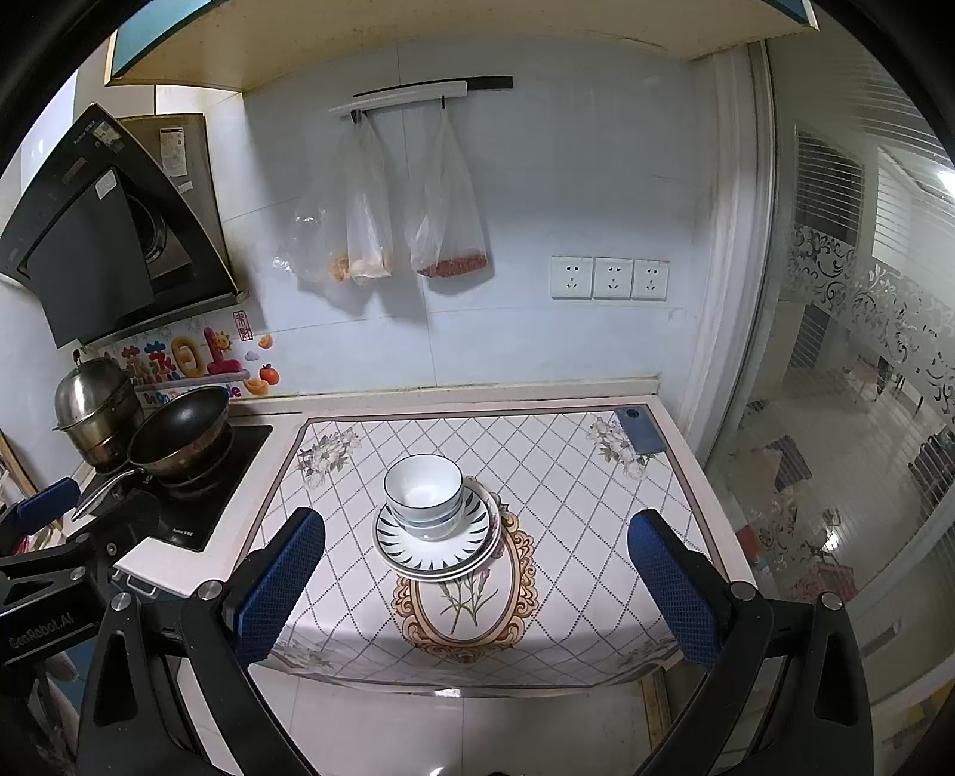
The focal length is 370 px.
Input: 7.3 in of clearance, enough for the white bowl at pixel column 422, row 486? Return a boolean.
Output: True
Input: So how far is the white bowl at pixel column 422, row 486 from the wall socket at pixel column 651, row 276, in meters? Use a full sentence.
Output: Taking depth into account, the white bowl at pixel column 422, row 486 and the wall socket at pixel column 651, row 276 are 0.644 m apart.
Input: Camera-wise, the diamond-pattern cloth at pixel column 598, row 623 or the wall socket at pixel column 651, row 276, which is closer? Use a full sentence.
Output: Weighing the diamond-pattern cloth at pixel column 598, row 623 against the wall socket at pixel column 651, row 276 for camera distance, the nearer is the diamond-pattern cloth.
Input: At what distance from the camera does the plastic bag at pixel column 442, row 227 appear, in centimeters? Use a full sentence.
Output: The plastic bag at pixel column 442, row 227 sits 62.8 cm from the camera.
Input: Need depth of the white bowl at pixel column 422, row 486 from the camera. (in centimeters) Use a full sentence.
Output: The camera sees the white bowl at pixel column 422, row 486 at a depth of 58.2 cm.
